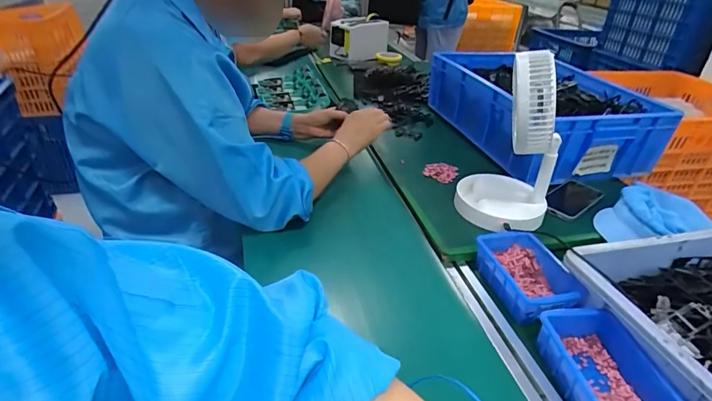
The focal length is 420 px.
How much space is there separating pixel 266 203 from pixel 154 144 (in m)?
0.186

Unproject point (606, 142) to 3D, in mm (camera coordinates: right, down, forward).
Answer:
(474, -111, 800)

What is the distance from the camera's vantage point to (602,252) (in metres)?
0.598

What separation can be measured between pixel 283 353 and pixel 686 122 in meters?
1.205

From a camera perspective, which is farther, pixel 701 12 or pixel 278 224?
pixel 701 12

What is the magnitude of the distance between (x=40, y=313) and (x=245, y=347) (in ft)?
0.390

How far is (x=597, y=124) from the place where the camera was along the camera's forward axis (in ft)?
2.535

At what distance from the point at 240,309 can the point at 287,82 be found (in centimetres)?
103.1

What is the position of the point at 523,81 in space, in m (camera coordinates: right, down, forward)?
(0.235, -0.167, 0.594)

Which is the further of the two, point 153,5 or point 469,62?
point 469,62

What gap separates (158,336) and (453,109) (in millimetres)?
930

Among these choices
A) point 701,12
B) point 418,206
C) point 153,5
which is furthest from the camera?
point 701,12

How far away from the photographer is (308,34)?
151.2 cm

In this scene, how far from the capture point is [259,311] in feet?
0.887

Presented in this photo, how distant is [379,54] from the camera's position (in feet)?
5.037

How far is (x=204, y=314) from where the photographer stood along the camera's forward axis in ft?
0.832

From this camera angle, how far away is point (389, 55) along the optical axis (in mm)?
1541

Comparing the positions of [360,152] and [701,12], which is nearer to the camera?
[360,152]

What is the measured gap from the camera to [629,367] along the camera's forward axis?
50.4 cm

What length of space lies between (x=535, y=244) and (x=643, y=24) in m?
1.327

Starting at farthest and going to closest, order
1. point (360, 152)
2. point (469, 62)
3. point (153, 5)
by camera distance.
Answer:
point (469, 62), point (360, 152), point (153, 5)

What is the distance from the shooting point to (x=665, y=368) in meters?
0.467

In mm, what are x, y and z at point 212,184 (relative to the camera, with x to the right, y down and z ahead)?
(-218, -24, 644)
